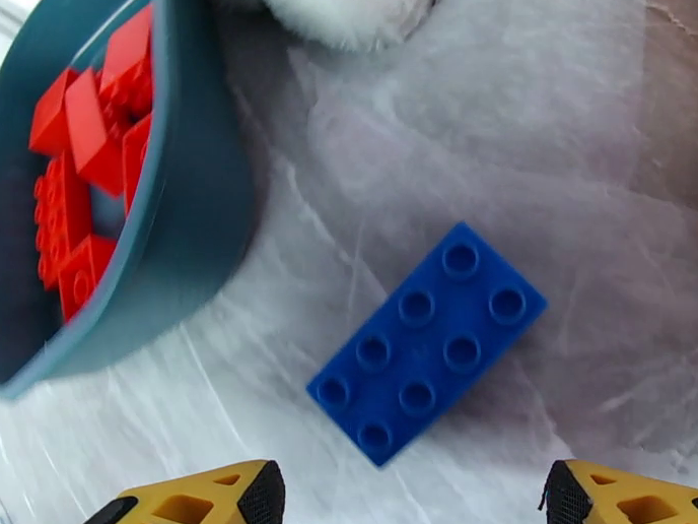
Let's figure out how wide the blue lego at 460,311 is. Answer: 3.0cm
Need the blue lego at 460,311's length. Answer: 6.2cm
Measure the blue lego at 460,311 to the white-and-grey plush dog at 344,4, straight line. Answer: 10.5cm
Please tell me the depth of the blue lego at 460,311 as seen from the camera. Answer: 10.7cm
